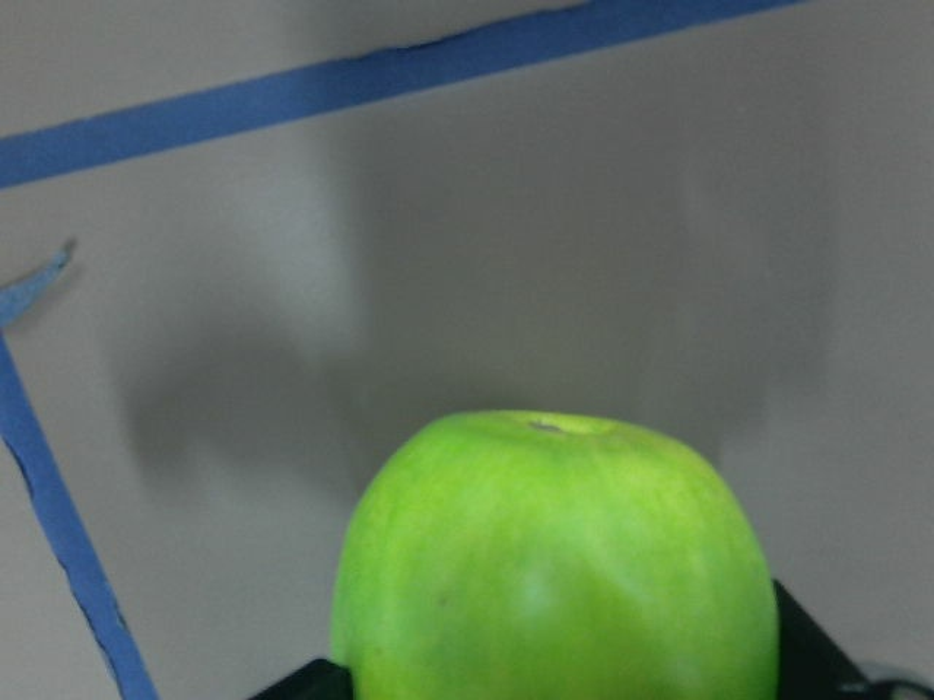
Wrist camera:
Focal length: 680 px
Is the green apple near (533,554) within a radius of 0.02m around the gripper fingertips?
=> no
